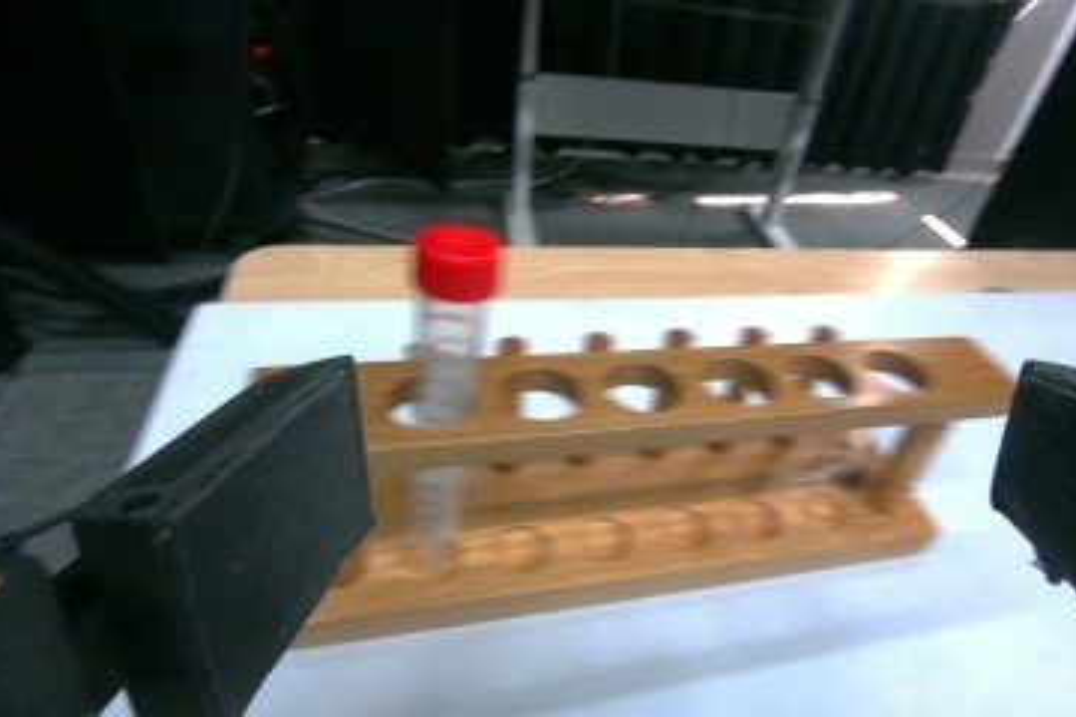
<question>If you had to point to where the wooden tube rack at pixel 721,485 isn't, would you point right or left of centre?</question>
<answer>left</answer>
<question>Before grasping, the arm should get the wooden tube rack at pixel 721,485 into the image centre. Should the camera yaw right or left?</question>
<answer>right</answer>
